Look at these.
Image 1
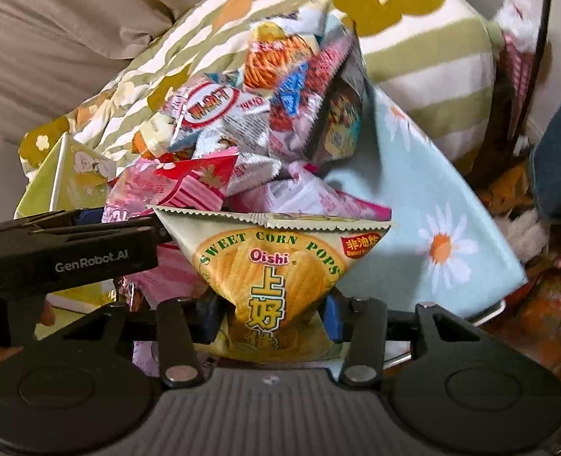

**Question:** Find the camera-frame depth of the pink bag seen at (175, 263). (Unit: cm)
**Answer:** 17.0 cm

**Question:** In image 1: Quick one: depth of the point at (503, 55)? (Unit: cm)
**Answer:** 49.5 cm

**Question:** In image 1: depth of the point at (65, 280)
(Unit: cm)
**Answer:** 10.0 cm

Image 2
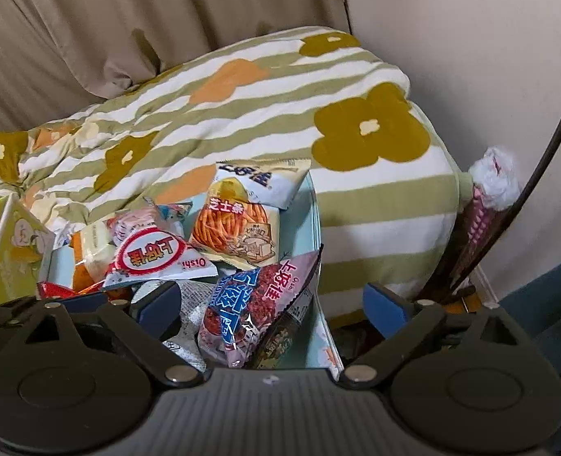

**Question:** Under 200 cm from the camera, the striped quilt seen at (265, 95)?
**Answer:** Yes

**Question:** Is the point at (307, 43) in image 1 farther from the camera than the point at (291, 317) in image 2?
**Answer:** Yes

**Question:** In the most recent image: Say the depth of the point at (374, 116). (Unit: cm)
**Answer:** 64.2 cm

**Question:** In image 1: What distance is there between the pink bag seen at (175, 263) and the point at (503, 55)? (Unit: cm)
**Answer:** 80.8 cm

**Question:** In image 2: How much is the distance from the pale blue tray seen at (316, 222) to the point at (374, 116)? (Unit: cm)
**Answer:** 45.9 cm

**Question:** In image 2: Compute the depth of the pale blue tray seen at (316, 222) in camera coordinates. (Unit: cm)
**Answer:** 30.0 cm

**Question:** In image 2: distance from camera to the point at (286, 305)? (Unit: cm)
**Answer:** 19.9 cm

